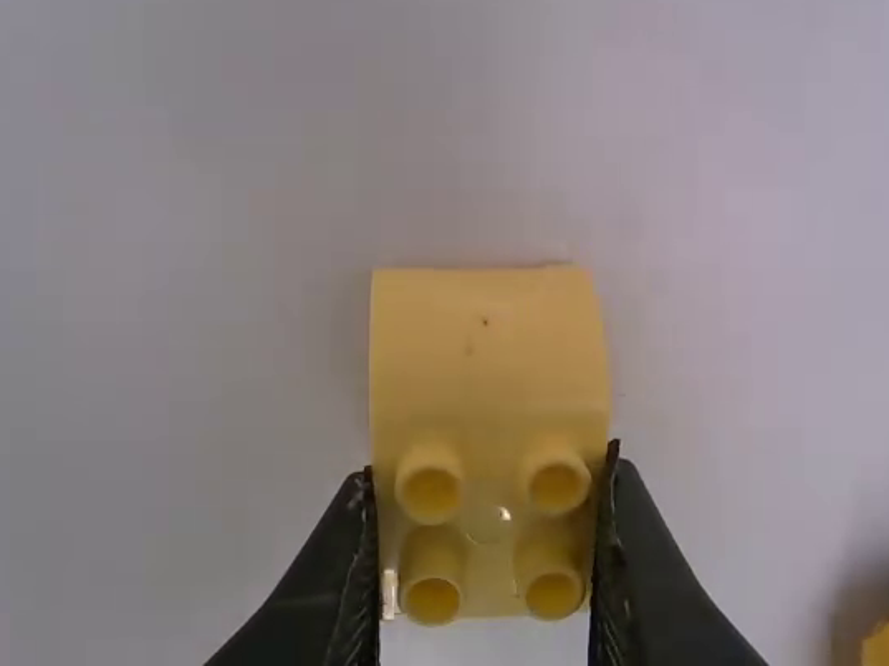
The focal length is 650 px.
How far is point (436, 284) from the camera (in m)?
0.09
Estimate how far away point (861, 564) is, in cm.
11.4
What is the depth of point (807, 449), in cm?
10.8
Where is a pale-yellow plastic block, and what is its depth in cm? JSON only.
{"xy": [490, 376], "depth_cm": 8.1}
